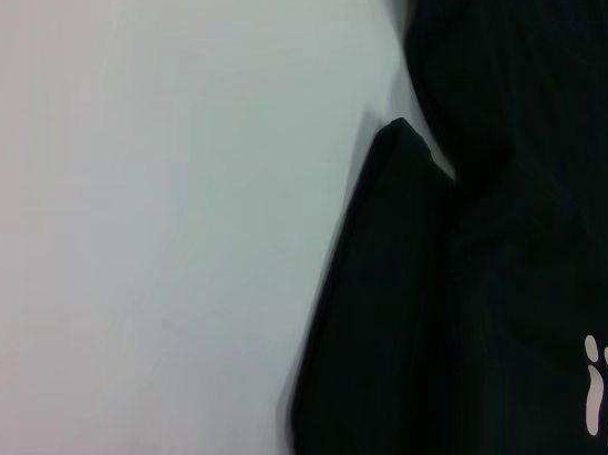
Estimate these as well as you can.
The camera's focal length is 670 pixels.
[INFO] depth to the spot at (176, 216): 19.1cm
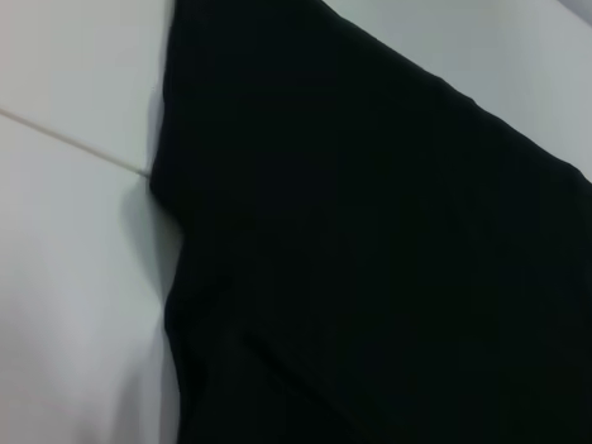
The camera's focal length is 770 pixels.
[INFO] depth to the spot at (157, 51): 44.7cm
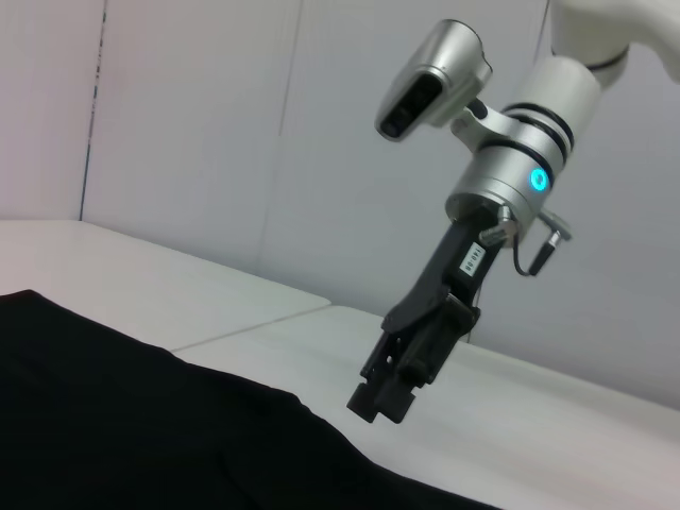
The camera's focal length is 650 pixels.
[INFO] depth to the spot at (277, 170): 102.7cm
